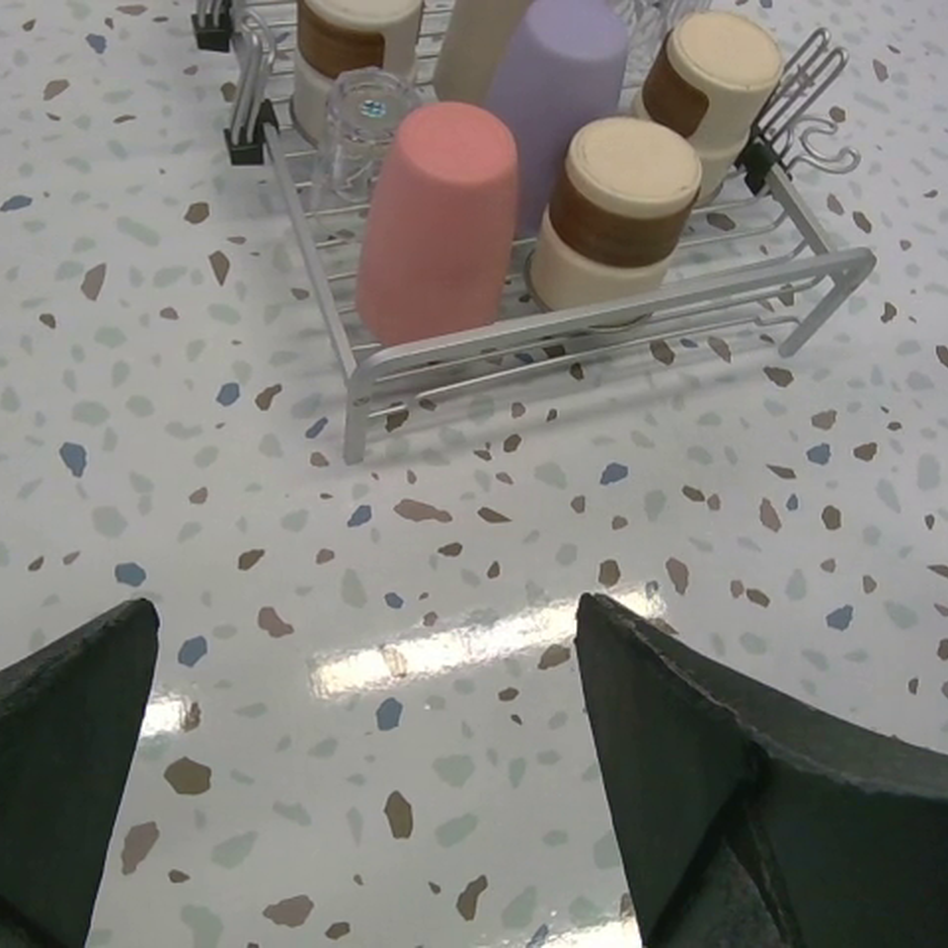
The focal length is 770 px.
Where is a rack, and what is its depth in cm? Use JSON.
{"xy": [717, 291], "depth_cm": 39.2}
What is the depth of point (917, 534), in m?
0.450
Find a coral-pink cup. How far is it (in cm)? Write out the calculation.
Pixel: (445, 198)
Edges: (370, 215), (512, 238)
Apparent size = √((512 − 370)² + (238 − 215)²) = 144 px
Actual size ≈ 6.6 cm
Distance from the camera = focal length × actual size ÷ apparent size = 770 × 6.6 ÷ 144 = 35.3 cm
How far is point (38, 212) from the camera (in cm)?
47.1
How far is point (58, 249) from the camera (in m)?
0.461
